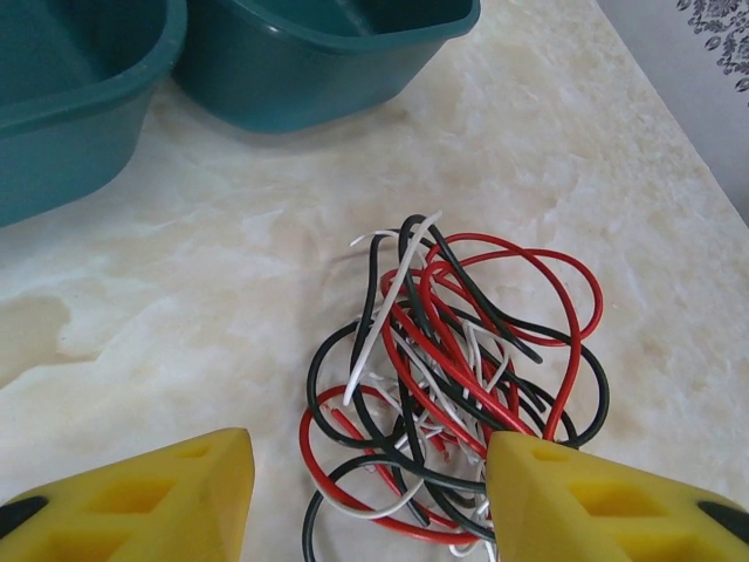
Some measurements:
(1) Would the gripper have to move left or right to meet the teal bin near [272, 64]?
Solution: Left
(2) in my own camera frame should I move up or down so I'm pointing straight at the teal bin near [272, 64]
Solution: Up
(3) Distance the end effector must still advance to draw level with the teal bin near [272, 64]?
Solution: 110 mm
